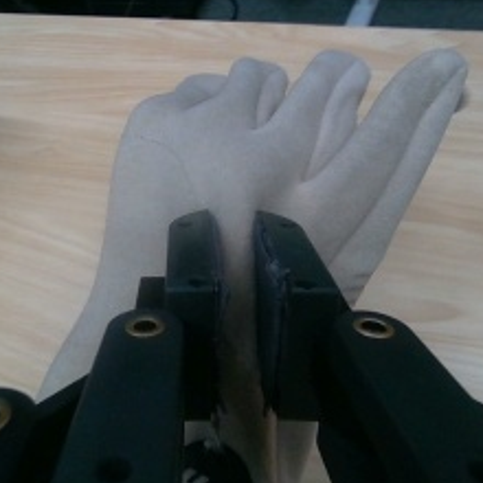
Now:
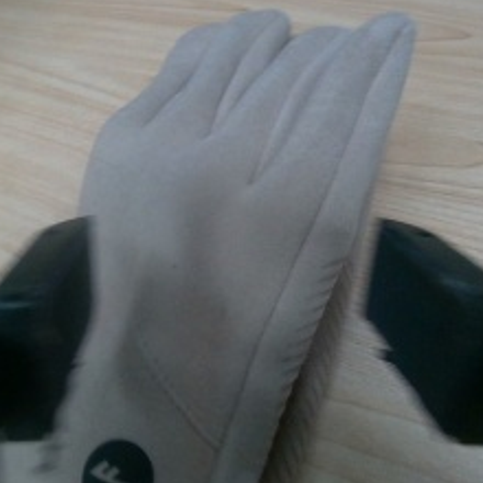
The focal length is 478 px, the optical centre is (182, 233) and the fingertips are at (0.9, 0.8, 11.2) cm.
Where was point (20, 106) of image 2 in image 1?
[5, 254]
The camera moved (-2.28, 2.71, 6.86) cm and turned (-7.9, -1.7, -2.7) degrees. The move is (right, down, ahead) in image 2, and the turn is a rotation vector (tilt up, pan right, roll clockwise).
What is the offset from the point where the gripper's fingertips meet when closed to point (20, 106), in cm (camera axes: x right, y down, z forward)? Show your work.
Match in image 1: (5, 254)
Lens distortion: small
Corrected for the turn = (5, 254) rotated by (7.9, 1.7, 2.7) degrees = (21, 180)
Shift in y = 180 - 106 = 74 px
Pixels from centre = 180 - 233 = -53 px
Depth = (focal length * move down - pixels from centre * move ahead) / shift = (478 * 2.71 - (-53) * 6.86) / 74 = (1295.38 - (-363.58)) / 74 = 1658.96 / 74 = 22.4 cm
Right of the camera = (x - centre x) * depth / focal length = (20 - 182) * 22.4 / 478 = -7.6 cm
Down from the camera = (y - centre y) * depth / focal length = (106 - 233) * 22.4 / 478 = -6.0 cm
From the fingertips = (right, down, depth) - fingertips = (-7.6, -6.0, 22.4) - (0.9, 0.8, 11.2) = (-8.5, -6.8, 11.2) cm
If I closed now, would that point be between the fingertips? no
